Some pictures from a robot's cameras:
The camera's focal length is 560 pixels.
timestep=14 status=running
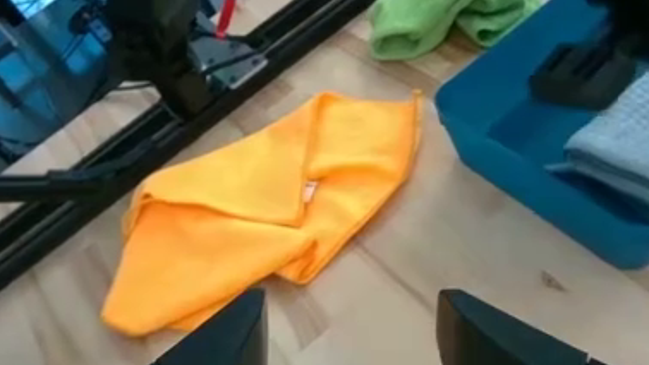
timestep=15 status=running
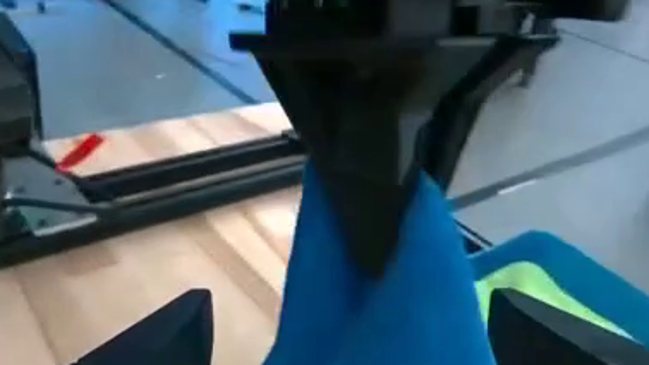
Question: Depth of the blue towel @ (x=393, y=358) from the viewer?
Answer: 15.1 centimetres

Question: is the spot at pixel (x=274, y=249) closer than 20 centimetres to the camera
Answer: Nope

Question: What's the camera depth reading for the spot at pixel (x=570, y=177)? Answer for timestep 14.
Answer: 41.6 centimetres

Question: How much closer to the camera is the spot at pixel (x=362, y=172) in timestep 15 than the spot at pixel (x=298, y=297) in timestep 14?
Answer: 28.9 centimetres

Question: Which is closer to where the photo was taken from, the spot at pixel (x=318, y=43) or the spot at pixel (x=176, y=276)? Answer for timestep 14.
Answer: The spot at pixel (x=176, y=276)

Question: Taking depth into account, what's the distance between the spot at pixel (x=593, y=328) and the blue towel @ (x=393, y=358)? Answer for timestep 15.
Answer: 7.0 centimetres

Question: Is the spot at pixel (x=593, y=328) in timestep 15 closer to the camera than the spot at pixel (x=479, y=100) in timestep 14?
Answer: Yep

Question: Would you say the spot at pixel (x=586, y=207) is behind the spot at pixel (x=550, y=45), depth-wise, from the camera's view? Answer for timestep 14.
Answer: Nope

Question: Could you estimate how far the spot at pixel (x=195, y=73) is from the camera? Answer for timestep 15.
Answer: 317.6 centimetres

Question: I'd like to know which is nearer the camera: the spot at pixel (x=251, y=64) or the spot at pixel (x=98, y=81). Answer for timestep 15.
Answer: The spot at pixel (x=98, y=81)

